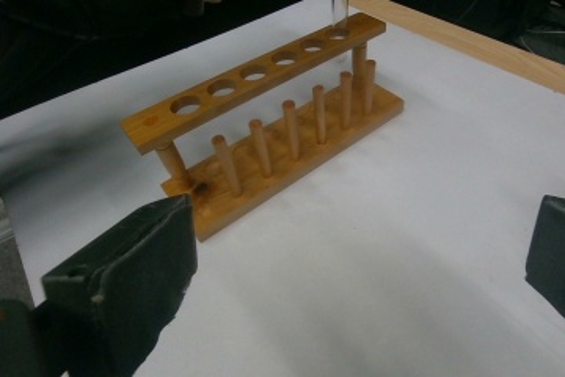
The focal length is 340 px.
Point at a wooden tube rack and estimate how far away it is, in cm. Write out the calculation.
Location: (253, 167)
Endpoints: (171, 175), (364, 51)
Apparent size = sqrt((364 - 171)^2 + (175 - 51)^2) = 229 px
True size ≈ 21.3 cm
Distance from the camera = focal length * true size / apparent size = 340 * 21.3 / 229 = 31.6 cm
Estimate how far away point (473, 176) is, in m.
0.30
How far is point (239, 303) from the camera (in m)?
0.24
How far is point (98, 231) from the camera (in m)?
0.28
